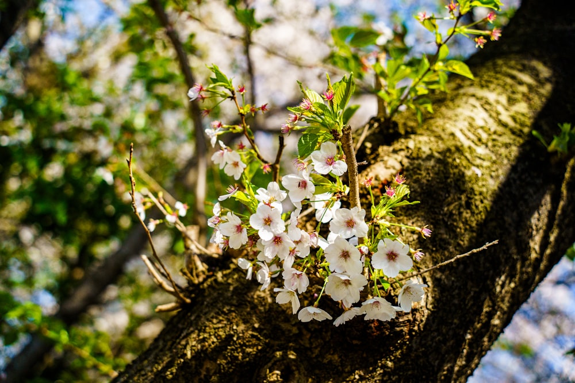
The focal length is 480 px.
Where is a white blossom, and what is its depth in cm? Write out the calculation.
Pixel: (391, 257)
Edge pixels: (375, 252), (413, 264)
Apparent size = sqrt((413 - 375)**2 + (264 - 252)**2) = 40 px
Real size ~ 3.0 cm
Distance = focal length * real size / apparent size = 480 * 3.0 / 40 = 36.0 cm
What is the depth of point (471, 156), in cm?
53.5
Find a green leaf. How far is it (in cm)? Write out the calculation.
Pixel: (343, 91)
Edge pixels: (338, 109), (351, 73)
Apparent size = sqrt((351 - 338)**2 + (109 - 73)**2) = 38 px
Real size ~ 3.1 cm
Distance = focal length * real size / apparent size = 480 * 3.1 / 38 = 39.2 cm
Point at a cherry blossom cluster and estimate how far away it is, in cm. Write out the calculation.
Pixel: (317, 195)
Edge pixels: (214, 66), (382, 319)
Apparent size = sqrt((382 - 214)**2 + (319 - 66)**2) = 304 px
Real size ~ 24.4 cm
Distance = focal length * real size / apparent size = 480 * 24.4 / 304 = 38.5 cm
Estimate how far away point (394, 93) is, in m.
0.559
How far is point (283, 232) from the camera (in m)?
0.372
